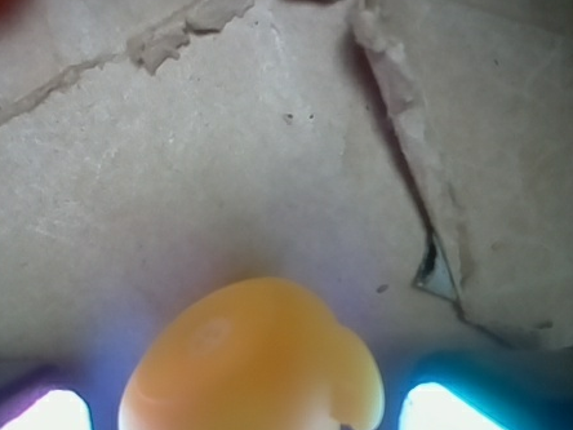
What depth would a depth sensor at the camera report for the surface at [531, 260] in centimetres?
I'd estimate 8.2 cm.
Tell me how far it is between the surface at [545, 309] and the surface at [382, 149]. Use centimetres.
roughly 4.4 cm
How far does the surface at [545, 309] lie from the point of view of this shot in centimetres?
The depth is 8.2 cm.
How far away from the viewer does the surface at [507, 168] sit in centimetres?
Depth: 8.1 cm.
